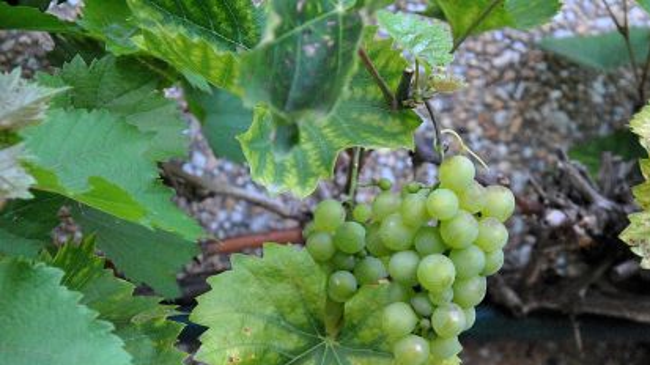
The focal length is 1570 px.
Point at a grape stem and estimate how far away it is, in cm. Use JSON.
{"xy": [436, 129], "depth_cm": 67.8}
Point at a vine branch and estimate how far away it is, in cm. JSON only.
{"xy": [378, 79], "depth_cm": 66.6}
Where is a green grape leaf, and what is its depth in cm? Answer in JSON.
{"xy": [332, 129], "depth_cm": 68.8}
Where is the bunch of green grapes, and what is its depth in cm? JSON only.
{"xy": [417, 255], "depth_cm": 67.7}
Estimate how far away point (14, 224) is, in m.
0.717
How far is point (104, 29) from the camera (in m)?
0.760
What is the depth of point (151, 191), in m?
0.706
